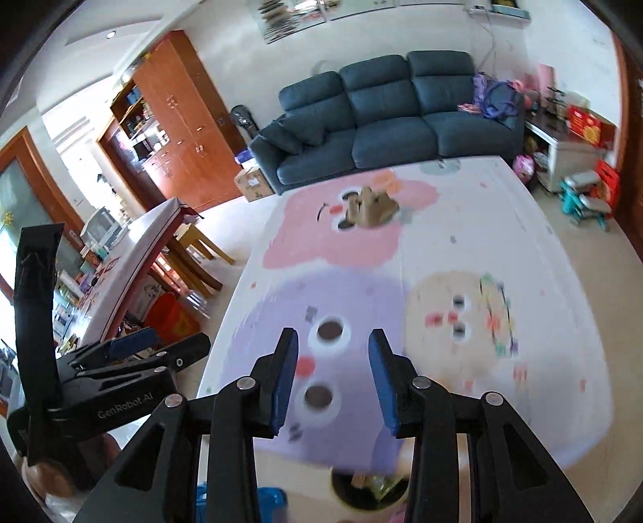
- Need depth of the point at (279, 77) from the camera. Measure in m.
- Around 1.885 m
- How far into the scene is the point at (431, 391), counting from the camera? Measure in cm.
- Around 7.3 cm
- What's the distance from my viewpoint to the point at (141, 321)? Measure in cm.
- Around 144.5 cm
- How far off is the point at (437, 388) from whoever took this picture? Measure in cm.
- Around 7.4 cm
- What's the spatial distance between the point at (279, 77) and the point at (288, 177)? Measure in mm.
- Around 1278 mm
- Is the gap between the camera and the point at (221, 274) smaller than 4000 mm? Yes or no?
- Yes
